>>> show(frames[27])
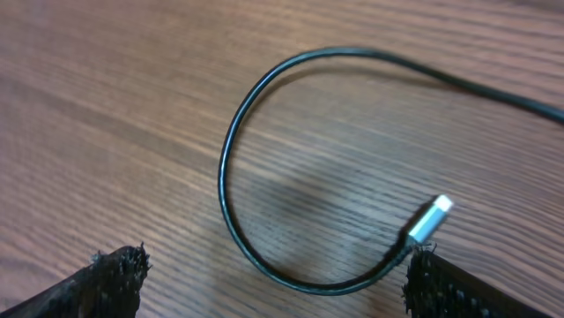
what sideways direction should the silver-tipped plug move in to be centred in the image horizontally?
left
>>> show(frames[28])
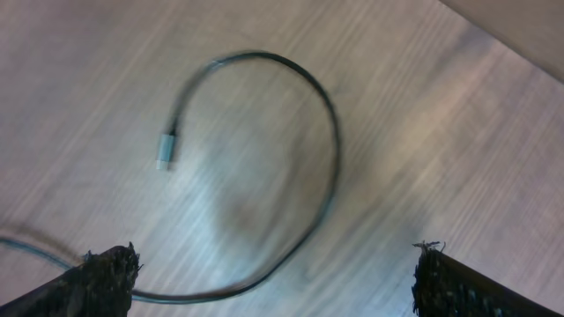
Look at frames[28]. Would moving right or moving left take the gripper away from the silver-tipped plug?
right
